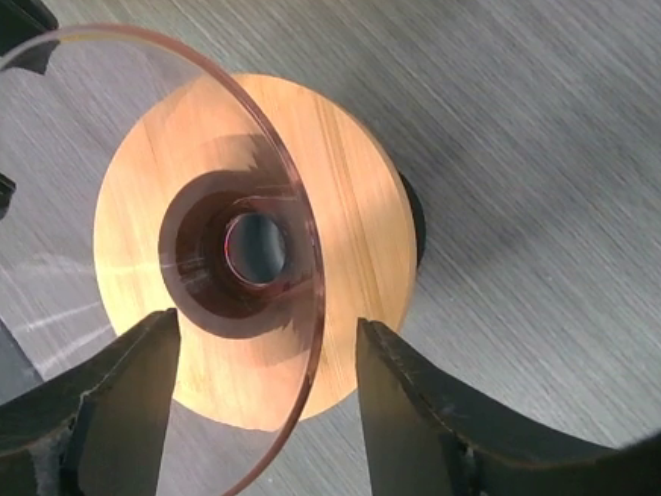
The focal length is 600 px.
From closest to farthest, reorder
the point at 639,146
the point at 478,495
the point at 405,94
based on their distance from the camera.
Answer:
the point at 478,495 → the point at 639,146 → the point at 405,94

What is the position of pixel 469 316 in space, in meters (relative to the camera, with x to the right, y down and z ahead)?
(0.072, 0.036, 0.320)

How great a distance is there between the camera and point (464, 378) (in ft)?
1.062

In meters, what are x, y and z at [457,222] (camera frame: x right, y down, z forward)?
(0.065, -0.013, 0.317)

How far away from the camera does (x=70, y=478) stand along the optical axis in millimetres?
71

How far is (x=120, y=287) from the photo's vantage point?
8.47 inches

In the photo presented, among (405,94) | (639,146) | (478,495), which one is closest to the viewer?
(478,495)

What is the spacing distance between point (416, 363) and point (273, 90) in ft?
0.364

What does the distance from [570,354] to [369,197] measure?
0.177 meters

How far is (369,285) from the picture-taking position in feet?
0.609

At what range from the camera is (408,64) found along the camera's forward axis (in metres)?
0.317

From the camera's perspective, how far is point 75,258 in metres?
0.207

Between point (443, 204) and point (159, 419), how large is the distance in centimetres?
22.2

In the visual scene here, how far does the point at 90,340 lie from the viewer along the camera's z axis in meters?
0.207

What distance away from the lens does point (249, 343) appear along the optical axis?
0.656 feet

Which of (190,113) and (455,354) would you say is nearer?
(190,113)

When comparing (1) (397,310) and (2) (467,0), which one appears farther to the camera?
(2) (467,0)

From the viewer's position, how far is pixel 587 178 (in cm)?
29.6

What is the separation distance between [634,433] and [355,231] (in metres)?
0.206

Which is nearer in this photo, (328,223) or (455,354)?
(328,223)

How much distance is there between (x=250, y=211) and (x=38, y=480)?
15.0cm

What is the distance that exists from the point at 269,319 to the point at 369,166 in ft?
0.198

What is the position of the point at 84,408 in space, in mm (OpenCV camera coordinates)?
(-36, 23, 82)
